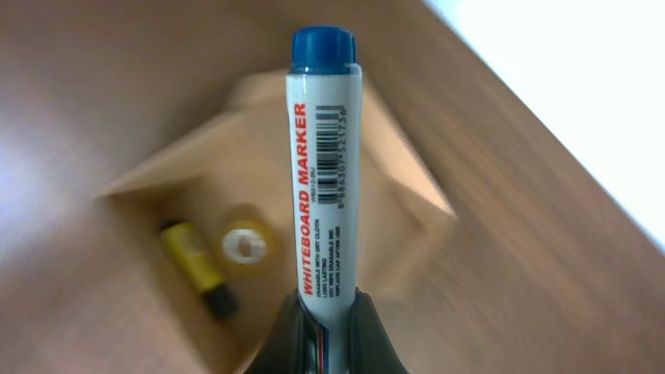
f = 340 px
Query: Is the gap between the camera and pixel column 191, row 337 smaller than 10 centimetres? Yes or no?
Result: No
Query: So how far away from us is pixel column 596, row 123 in this picture? Report lengths in centimeters. Tell me briefly.
Result: Looks like 35.8 centimetres.
Query: i need the depth for pixel column 104, row 259
Report lengths in centimeters. Tell me briefly.
Result: Maybe 35.8 centimetres.
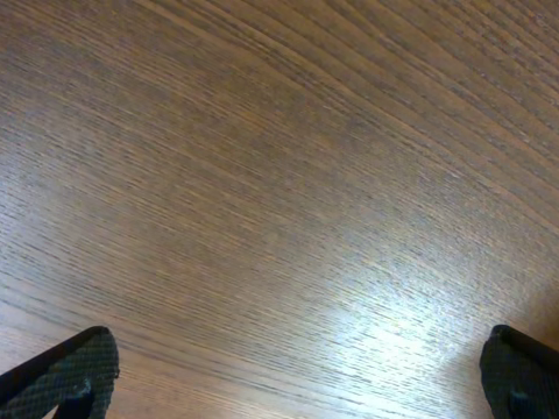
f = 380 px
Query: Is the gap between the camera and pixel column 340, row 221 smaller than 10 centimetres? Yes or no?
Result: No
Query: So how far away from us is pixel column 331, row 155 in this picture? Report lengths in centimeters. Tell me briefly.
Result: Looks like 15.7 centimetres.
Query: i need the depth for pixel column 136, row 217
Report lengths in centimeters. Tell me briefly.
Result: Maybe 17.1 centimetres.
